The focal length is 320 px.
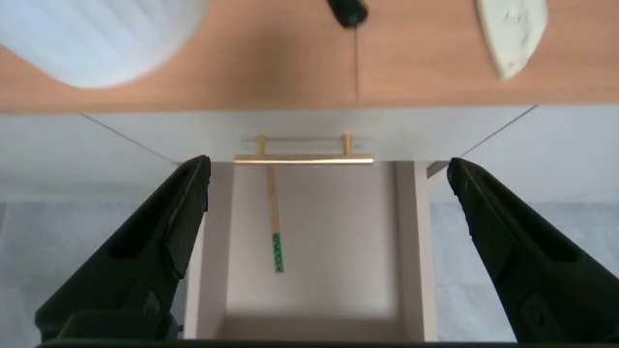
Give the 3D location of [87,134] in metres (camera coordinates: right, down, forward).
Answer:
(-0.239, -0.042, 0.342)

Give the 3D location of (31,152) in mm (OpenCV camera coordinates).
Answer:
(-347, -26, 395)

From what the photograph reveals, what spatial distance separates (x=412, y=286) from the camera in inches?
20.13

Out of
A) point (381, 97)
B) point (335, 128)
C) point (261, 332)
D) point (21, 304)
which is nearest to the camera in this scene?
point (381, 97)

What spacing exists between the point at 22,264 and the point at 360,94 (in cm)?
129.2

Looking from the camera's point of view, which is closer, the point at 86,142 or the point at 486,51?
the point at 486,51

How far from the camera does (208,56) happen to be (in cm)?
25.8

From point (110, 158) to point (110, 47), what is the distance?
10.62 inches

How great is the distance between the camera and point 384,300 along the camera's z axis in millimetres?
579

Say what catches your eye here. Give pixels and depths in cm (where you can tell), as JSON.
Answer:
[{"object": "white ribbed cylindrical holder", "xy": [97, 39], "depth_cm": 19.9}, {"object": "cream-white utensil", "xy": [511, 35], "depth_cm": 25.5}, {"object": "black-handled utensil", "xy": [345, 10]}, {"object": "wood-grain countertop", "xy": [289, 58], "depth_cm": 25.8}, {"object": "open white drawer", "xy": [338, 261], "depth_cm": 60.3}]

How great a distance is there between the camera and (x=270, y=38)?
261 millimetres

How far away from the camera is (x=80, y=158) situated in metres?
0.426

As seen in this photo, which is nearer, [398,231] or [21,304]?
[398,231]

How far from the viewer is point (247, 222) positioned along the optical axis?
24.55 inches

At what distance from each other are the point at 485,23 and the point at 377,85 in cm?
10.1

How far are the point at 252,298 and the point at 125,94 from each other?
457 millimetres

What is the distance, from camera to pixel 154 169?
0.497m

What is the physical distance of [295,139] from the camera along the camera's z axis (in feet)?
1.271
